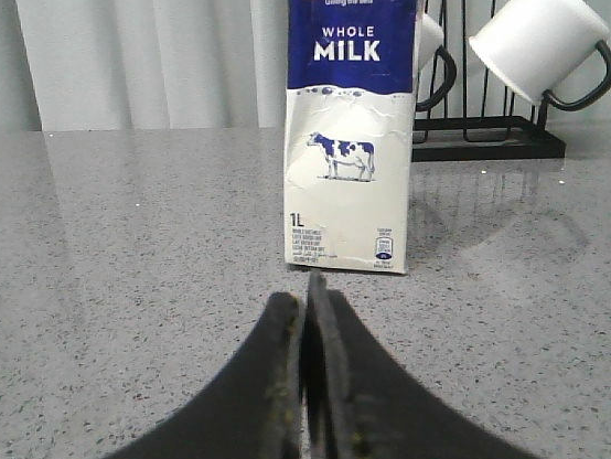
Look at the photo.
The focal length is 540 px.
Right now, the cup at x=546, y=30 is 44.5 centimetres from the gripper tips.
With the gripper as reference, the milk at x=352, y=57 sits to the right.
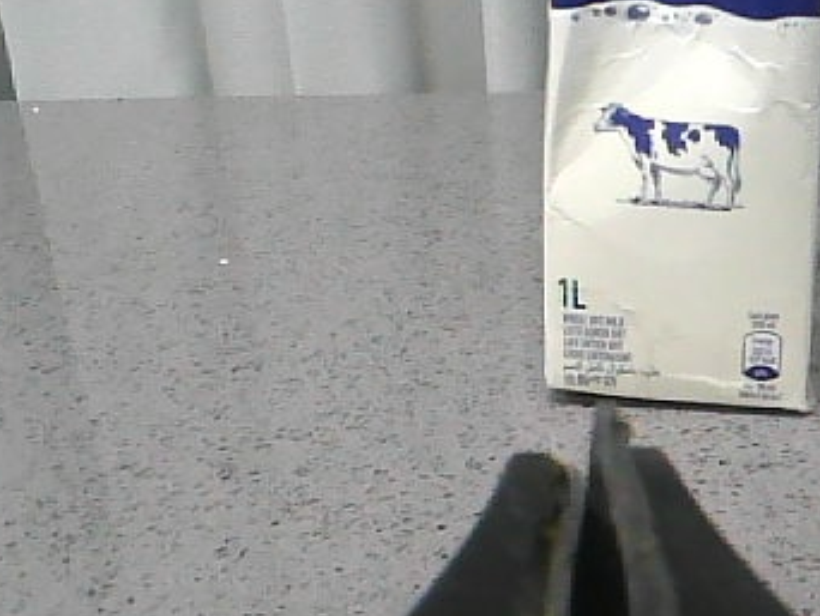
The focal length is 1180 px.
Right now, the milk is 20.0 centimetres from the gripper tips.
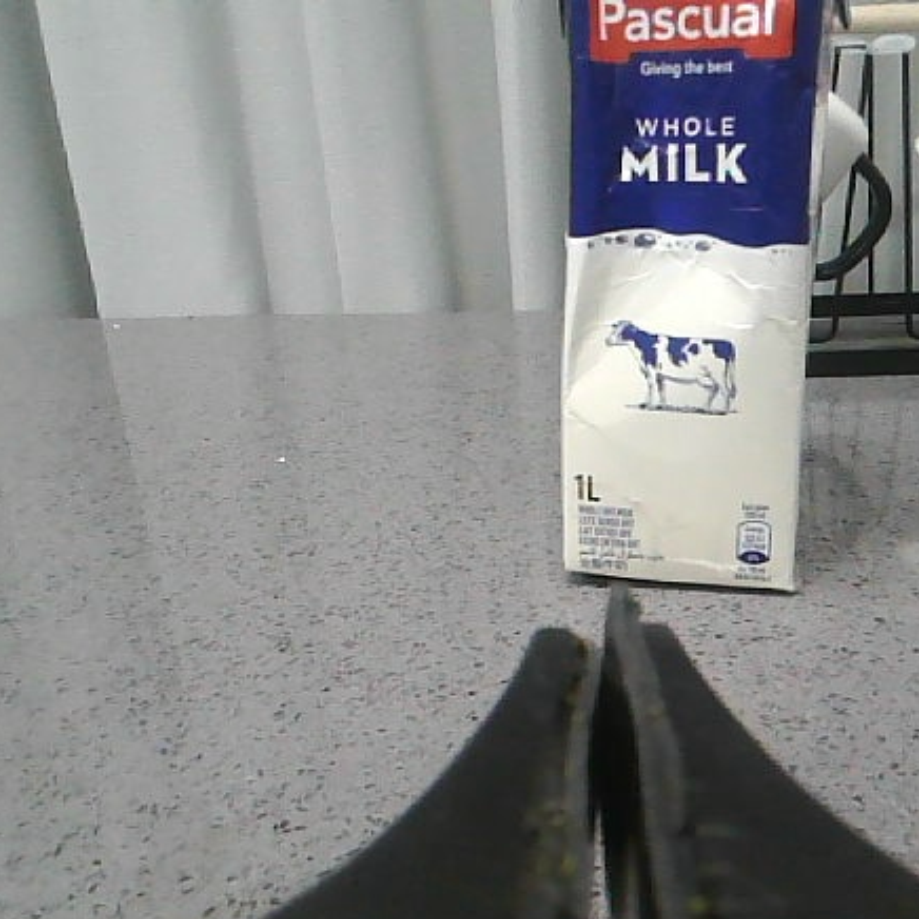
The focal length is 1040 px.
Right now, the carton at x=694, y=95 is 21.1 centimetres from the gripper tips.
